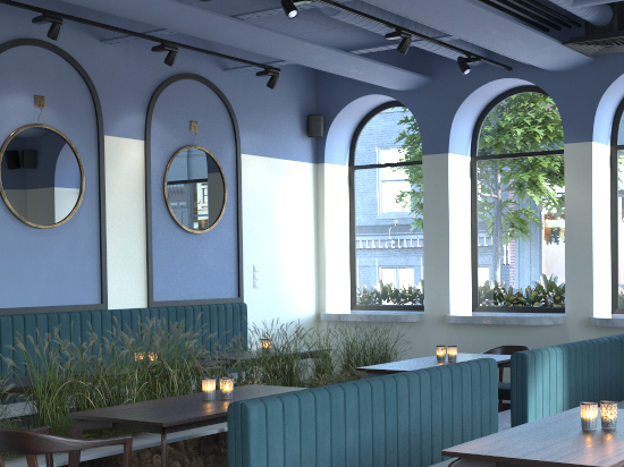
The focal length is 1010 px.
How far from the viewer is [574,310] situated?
958 centimetres

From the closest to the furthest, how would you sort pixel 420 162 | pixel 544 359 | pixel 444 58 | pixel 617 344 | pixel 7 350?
pixel 544 359, pixel 617 344, pixel 7 350, pixel 444 58, pixel 420 162

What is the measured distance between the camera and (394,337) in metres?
10.8

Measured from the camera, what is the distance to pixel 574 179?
962 cm

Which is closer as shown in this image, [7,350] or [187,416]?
[187,416]

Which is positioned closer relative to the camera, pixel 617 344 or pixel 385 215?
pixel 617 344

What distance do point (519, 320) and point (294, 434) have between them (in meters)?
5.75

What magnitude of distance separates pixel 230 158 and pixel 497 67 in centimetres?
285

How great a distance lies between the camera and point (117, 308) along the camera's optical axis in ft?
30.0

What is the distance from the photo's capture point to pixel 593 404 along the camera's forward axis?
4306 mm

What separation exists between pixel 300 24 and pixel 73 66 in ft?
7.78

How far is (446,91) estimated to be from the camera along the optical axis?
1051cm

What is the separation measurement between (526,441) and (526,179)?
21.9 feet

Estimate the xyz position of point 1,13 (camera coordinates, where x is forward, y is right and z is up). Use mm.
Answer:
(8337, -2424, 1726)

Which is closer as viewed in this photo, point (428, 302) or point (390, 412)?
point (390, 412)

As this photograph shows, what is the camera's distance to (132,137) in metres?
9.36

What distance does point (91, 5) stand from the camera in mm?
7448

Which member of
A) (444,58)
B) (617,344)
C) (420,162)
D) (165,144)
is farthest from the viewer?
(420,162)

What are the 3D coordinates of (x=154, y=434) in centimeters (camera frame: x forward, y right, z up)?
(627, -97, -125)

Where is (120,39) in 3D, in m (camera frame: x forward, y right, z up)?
(8.98, -1.63, 1.66)

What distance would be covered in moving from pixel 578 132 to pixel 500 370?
2.53 metres

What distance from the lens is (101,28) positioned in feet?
30.0

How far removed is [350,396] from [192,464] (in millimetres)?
2054
